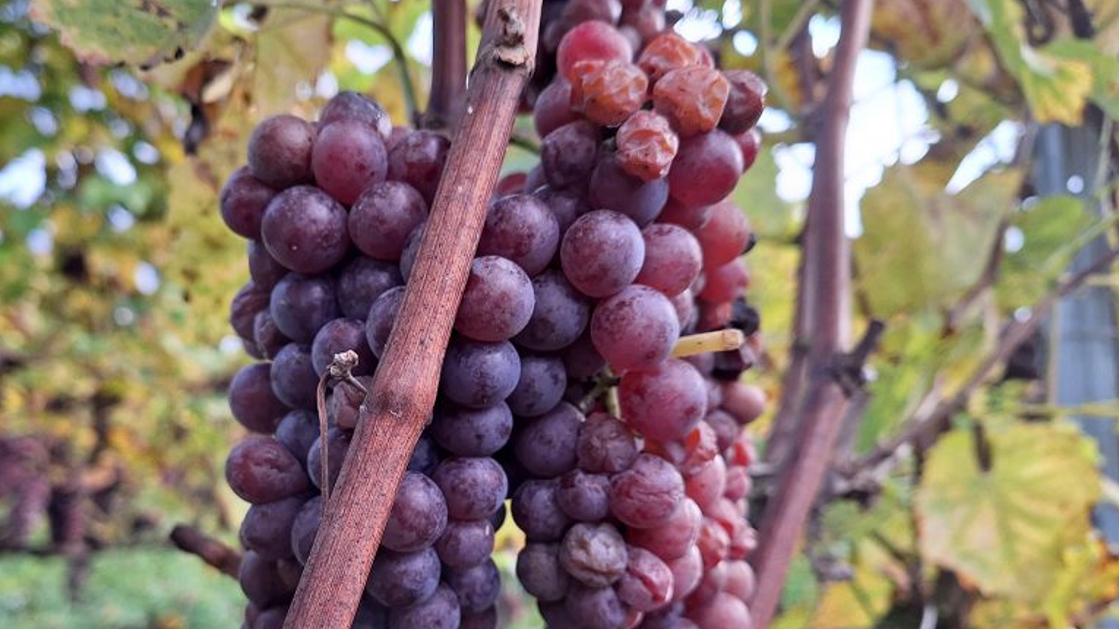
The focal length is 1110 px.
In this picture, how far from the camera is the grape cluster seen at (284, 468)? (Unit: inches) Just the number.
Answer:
7.7
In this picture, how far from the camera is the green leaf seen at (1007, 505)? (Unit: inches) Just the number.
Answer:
14.9
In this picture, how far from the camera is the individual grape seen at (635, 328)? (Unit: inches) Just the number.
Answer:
7.1
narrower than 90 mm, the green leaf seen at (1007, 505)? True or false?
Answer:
true
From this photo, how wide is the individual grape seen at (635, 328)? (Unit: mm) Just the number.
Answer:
15
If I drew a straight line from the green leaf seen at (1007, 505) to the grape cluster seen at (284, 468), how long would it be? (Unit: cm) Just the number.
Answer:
29.2
